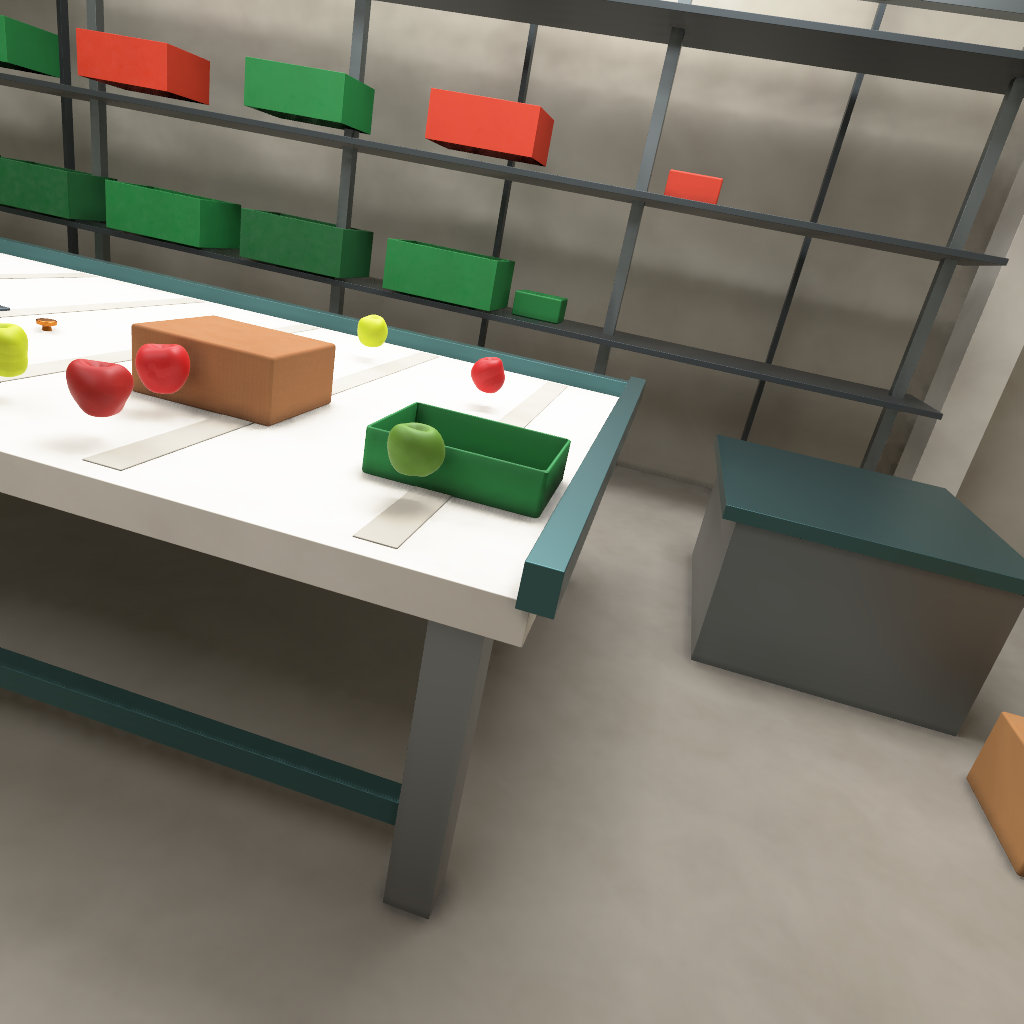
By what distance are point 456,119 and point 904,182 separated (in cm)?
238.5

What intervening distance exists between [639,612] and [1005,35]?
340.4 centimetres

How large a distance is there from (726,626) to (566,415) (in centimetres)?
92.9

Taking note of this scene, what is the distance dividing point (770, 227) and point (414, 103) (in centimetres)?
223.0

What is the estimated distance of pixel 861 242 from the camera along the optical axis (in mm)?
3355

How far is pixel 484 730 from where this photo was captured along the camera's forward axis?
1958 millimetres

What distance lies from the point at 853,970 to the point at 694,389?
336.1 centimetres

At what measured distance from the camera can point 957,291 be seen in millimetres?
3835

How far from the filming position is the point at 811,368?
413.5cm

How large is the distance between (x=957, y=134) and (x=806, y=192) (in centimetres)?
74.2

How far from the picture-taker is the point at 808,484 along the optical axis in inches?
106.47

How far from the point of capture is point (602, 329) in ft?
13.019

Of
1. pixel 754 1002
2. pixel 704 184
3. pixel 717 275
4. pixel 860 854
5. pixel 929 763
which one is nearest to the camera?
pixel 754 1002

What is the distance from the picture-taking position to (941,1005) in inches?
56.58

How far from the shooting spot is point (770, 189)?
389.1 centimetres

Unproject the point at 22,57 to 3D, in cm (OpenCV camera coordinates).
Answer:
(-273.5, -253.9, 392.1)

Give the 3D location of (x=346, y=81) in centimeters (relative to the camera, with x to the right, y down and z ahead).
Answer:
(-82.0, -213.4, 347.9)

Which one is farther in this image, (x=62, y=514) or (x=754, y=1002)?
(x=62, y=514)

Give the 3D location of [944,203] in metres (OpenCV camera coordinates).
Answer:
(2.293, -1.635, 3.720)

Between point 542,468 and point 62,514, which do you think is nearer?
point 542,468

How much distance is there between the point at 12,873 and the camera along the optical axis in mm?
1334

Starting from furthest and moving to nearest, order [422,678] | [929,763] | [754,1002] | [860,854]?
1. [929,763]
2. [860,854]
3. [754,1002]
4. [422,678]

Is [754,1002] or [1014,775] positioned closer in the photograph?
[754,1002]
